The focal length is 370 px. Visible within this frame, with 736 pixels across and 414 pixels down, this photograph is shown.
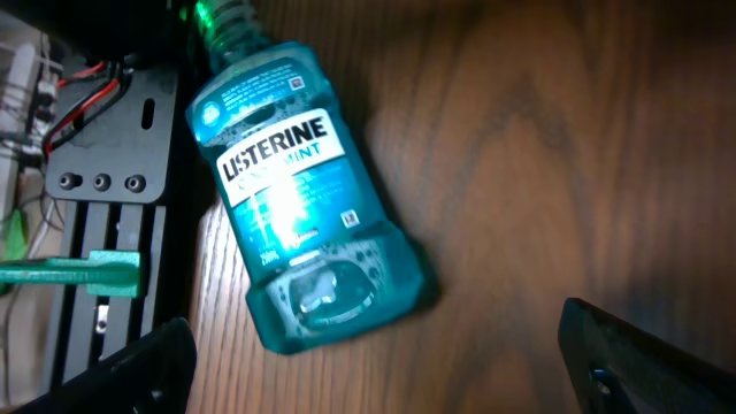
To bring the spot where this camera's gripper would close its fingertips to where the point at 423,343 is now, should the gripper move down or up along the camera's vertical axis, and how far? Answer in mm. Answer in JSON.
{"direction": "down", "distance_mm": 32}

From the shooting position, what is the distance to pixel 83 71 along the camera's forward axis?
0.190 m

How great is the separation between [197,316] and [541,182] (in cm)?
19.0

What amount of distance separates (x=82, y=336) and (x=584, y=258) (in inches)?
9.82

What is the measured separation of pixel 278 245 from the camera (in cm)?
16.1

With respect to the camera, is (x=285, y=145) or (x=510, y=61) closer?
(x=285, y=145)

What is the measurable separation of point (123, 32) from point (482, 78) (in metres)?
0.172

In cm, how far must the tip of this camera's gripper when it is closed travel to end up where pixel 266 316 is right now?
7.6

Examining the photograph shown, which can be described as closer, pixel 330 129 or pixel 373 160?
pixel 330 129

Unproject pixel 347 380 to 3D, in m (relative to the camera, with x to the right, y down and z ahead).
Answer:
(-0.008, 0.086, 0.183)

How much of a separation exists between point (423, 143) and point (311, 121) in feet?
0.194

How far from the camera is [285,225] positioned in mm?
161

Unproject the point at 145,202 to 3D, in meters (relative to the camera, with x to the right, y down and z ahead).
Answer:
(-0.107, -0.001, 0.182)

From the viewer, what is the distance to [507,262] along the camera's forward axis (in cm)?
17.8

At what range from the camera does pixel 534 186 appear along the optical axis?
0.180m

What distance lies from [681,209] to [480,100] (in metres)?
0.104

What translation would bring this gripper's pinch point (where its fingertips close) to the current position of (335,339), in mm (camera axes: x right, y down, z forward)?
(-12, 22, 62)

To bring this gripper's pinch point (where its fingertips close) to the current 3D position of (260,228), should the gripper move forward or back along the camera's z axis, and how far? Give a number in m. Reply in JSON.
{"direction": "forward", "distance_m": 0.070}

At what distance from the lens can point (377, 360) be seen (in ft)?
0.596

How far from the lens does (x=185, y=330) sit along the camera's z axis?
0.311 ft

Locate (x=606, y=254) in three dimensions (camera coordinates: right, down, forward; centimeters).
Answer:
(11.2, 2.3, 17.1)

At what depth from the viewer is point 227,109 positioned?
170 millimetres

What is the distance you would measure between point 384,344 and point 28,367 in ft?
0.639

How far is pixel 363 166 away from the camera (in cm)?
17.9
